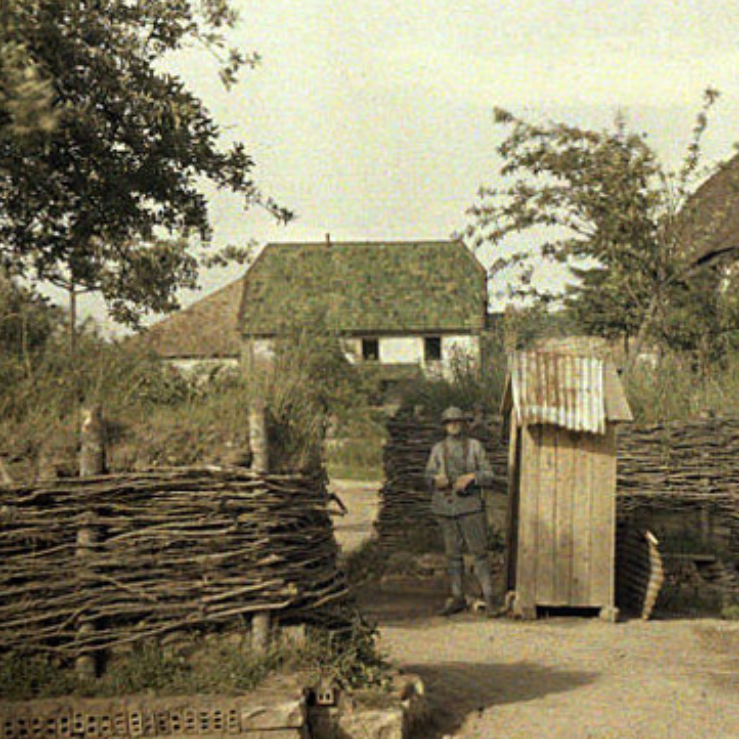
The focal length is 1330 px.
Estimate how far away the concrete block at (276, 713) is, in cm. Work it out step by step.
Edge pixels: (240, 718), (304, 713)
Physical size ≈ 37.1 cm
Apparent size = √((304 - 240)² + (718 - 713)²) = 64 px
Distance from the camera = focal length · physical size / apparent size = 1330 · 37.1 / 64 = 771.0 cm
